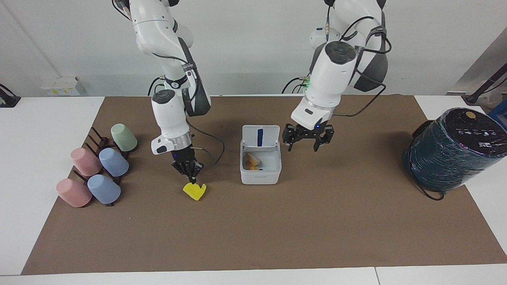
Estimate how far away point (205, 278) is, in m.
0.766
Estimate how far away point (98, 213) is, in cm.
87.8
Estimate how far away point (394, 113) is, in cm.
119.4
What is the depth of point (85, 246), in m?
0.811
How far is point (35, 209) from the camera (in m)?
0.878
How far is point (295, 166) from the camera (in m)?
1.009
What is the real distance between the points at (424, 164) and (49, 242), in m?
1.347
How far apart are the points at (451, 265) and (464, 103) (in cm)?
86.6
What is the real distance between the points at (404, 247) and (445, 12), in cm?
160.2
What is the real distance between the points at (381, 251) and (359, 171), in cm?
30.6
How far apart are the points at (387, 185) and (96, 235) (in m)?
1.084
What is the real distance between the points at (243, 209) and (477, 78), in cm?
276.9
